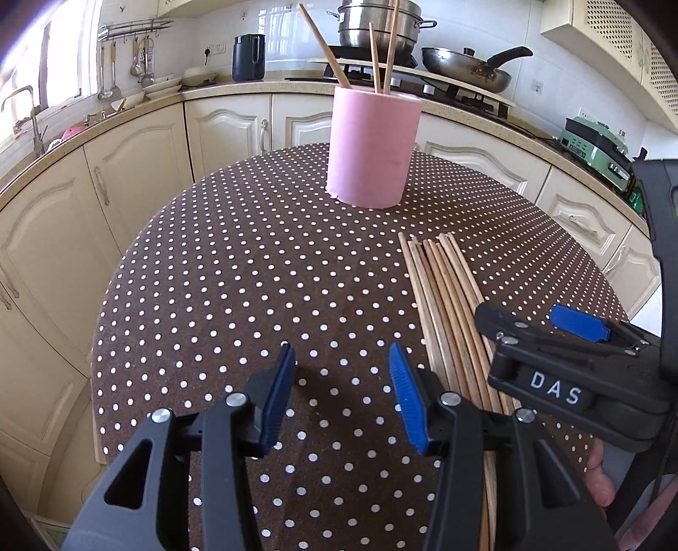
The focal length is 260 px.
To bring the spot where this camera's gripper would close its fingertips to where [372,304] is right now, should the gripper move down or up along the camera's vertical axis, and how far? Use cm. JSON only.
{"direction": "up", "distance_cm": 2.2}

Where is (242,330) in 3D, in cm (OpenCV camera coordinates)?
(-5.6, 2.7, 13.9)

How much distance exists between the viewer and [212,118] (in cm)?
70.4

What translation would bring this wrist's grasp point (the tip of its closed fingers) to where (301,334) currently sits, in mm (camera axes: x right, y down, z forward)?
(-22, -7, 11)

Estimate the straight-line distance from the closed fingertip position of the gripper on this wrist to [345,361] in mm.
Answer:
7

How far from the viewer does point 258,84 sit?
58.2cm

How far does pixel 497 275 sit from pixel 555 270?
0.107 metres

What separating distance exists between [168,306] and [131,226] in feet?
2.830

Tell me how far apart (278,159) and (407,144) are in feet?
0.612

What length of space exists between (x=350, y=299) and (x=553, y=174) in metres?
0.726

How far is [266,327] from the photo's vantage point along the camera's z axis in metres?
0.142

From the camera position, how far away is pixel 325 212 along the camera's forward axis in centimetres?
23.0

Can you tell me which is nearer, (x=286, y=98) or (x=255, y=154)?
(x=286, y=98)

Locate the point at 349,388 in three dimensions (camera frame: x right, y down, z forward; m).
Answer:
(0.004, 0.052, 0.123)

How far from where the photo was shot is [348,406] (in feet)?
0.382

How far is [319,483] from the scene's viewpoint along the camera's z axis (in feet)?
0.291

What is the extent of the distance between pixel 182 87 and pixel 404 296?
1.562 meters

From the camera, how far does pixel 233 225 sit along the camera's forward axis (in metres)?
0.206

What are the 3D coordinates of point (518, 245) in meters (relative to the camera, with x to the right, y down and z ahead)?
(0.195, -0.042, 0.238)

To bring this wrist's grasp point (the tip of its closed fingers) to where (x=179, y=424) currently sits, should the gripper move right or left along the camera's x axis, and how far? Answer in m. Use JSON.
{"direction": "left", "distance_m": 0.053}

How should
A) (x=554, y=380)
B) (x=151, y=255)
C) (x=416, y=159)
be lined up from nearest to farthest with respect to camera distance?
(x=554, y=380)
(x=151, y=255)
(x=416, y=159)

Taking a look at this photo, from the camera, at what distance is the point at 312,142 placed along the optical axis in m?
0.693

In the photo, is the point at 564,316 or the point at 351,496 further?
the point at 564,316

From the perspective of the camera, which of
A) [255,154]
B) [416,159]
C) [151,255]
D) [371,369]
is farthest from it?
[255,154]

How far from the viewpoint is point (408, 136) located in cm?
20.0

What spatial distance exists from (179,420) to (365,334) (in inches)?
4.18

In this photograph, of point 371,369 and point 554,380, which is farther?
point 371,369
